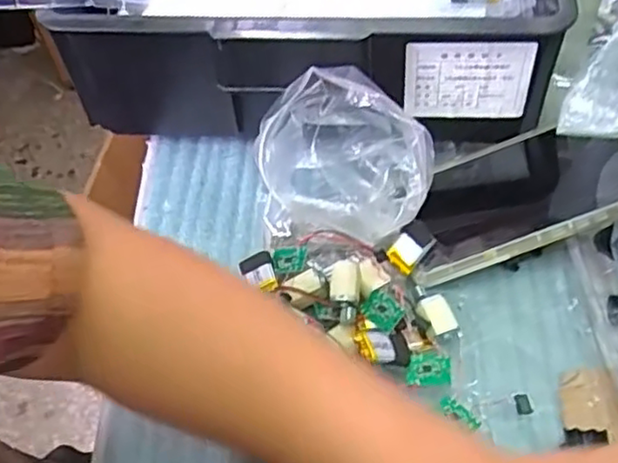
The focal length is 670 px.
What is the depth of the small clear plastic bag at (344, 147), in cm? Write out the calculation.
Edges: (352, 67), (352, 240)
Actual span: about 11.0 cm
Span in the image = 240 - 67 = 173 px
Depth = focal length * actual span / span in the image = 670 * 11.0 / 173 = 42.6 cm
